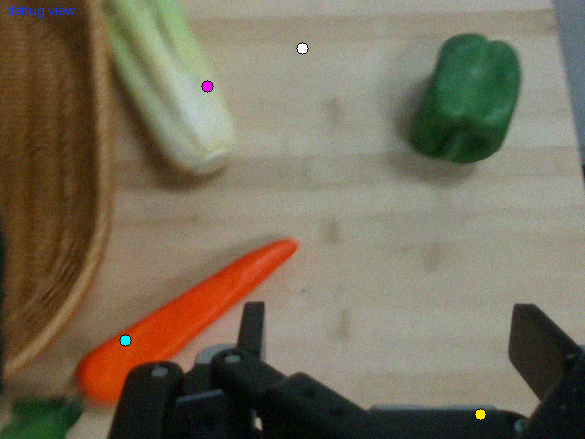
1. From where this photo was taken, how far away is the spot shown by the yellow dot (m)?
0.109 m
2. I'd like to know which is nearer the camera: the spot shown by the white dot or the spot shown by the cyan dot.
the spot shown by the cyan dot
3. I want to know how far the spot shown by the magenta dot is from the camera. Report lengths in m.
0.399 m
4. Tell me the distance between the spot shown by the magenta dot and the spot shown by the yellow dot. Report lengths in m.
0.334 m
